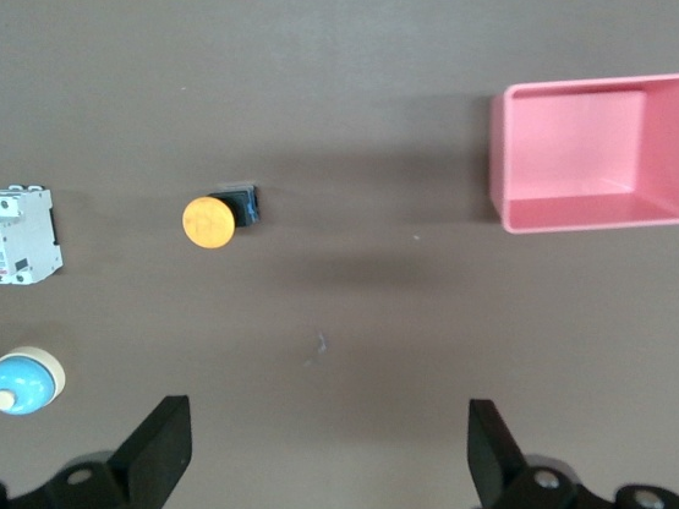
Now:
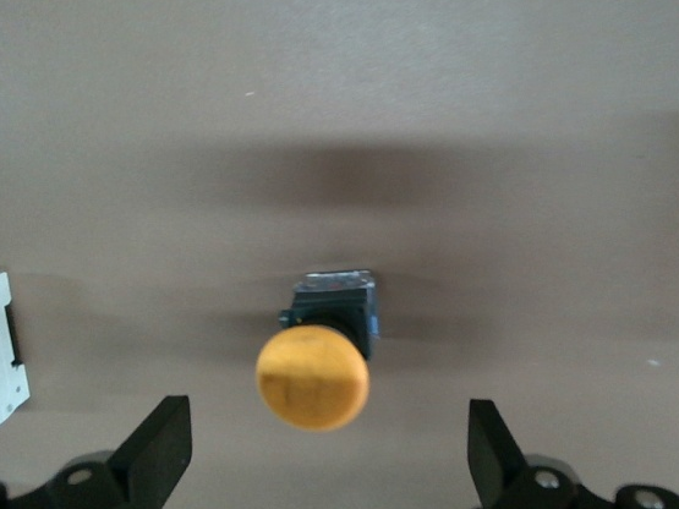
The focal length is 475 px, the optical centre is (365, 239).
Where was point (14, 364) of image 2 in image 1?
[54, 243]
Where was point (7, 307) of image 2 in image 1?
[50, 209]
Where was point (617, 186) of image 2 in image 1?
[383, 136]
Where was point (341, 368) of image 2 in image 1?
[220, 214]
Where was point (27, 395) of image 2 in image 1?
[61, 264]
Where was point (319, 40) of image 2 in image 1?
[219, 60]
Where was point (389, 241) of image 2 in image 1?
[263, 168]
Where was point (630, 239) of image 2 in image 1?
[394, 165]
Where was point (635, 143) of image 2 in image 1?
[390, 113]
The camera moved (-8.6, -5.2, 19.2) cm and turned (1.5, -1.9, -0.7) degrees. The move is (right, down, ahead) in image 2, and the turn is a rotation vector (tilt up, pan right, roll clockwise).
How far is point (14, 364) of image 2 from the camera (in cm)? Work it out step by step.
Match in image 1: (54, 243)
Lens distortion: small
Corrected for the turn = (54, 243) rotated by (-1.5, 1.9, 0.7) degrees = (76, 252)
Disparity in y = 252 − 364 = -112 px
Pixels from centre = 252 − 239 = 13 px
Depth = (focal length × move down − pixels from centre × move ahead) ÷ disparity = (475 × (-5.2) − 13 × 19.2) ÷ (-112) = (-2470 − 249.6) ÷ (-112) = -2719.6 ÷ (-112) = 24.3 cm
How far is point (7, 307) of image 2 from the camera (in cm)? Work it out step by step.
Match in image 1: (50, 209)
Lens distortion: small
Corrected for the turn = (50, 209) rotated by (-1.5, 1.9, 0.7) degrees = (73, 218)
Disparity in y = 218 − 307 = -89 px
Pixels from centre = 218 − 239 = -21 px
Depth = (focal length × move down − pixels from centre × move ahead) ÷ disparity = (475 × (-5.2) − (-21) × 19.2) ÷ (-89) = (-2470 − (-403.2)) ÷ (-89) = -2066.8 ÷ (-89) = 23.2 cm
